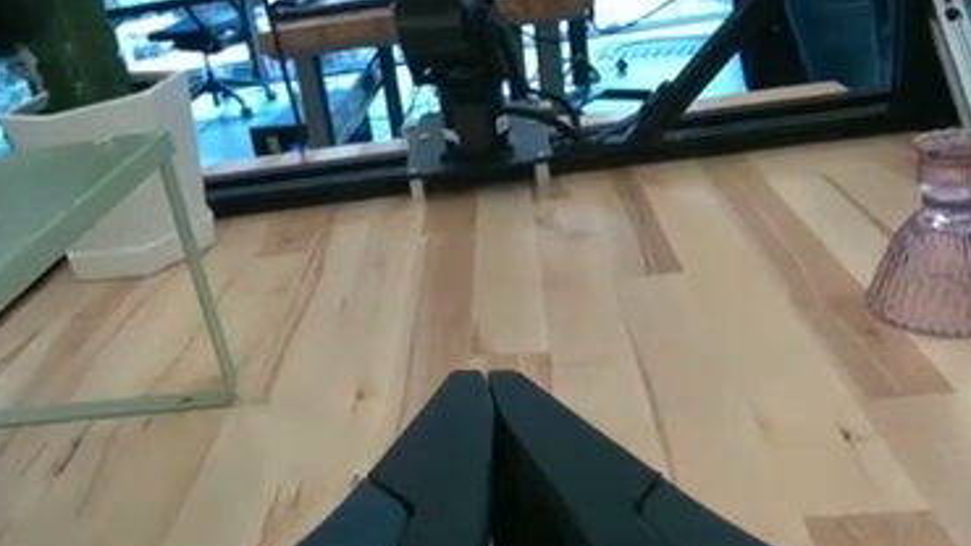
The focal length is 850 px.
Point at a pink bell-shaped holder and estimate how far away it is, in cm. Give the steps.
Position in the image: (940, 290)
Edge pixels: (942, 132), (942, 334)
Apparent span = 334 - 132 = 202 px
Physical span ≈ 10.2 cm
Depth = focal length * physical span / apparent span = 850 * 10.2 / 202 = 42.9 cm
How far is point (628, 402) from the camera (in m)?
0.42
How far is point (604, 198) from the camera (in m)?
0.69
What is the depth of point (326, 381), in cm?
49.2
